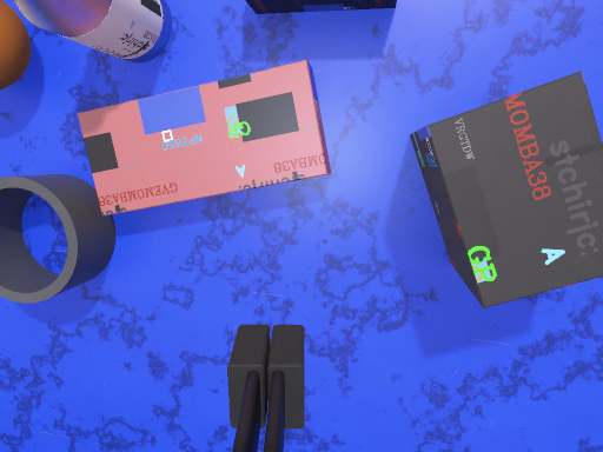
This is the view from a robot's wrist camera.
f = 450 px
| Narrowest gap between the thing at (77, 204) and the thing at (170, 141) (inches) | 0.4 |
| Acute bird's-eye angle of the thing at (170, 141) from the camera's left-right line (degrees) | 11 |
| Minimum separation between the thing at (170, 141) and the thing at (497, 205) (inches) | 2.3 |
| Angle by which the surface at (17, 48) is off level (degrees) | 89 |
